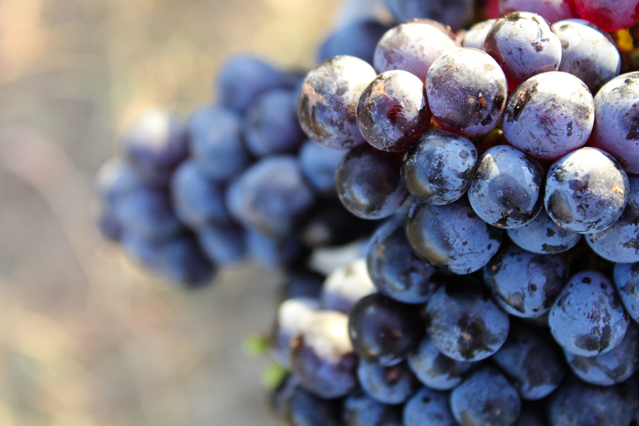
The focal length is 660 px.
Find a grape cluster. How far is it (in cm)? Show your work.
Position in the image: (227, 180)
Opposite edges: (102, 231), (355, 126)
Apparent size = √((355 − 102)² + (231 − 126)²) = 274 px
Physical size ≈ 6.9 cm
Distance from the camera = focal length × physical size ÷ apparent size = 660 × 6.9 ÷ 274 = 16.6 cm
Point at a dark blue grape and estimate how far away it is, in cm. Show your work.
Position in the image: (452, 236)
Opposite edges: (407, 219), (495, 252)
Apparent size = √((495 − 407)² + (252 − 219)²) = 94 px
Physical size ≈ 1.5 cm
Distance from the camera = focal length × physical size ÷ apparent size = 660 × 1.5 ÷ 94 = 10.5 cm
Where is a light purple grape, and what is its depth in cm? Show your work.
Position in the image: (549, 115)
Opposite edges: (507, 140), (590, 92)
Apparent size = √((590 − 507)² + (140 − 92)²) = 96 px
Physical size ≈ 1.4 cm
Distance from the camera = focal length × physical size ÷ apparent size = 660 × 1.4 ÷ 96 = 9.6 cm
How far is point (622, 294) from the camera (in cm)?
10.6
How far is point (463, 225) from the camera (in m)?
0.10
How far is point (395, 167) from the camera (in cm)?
10.9
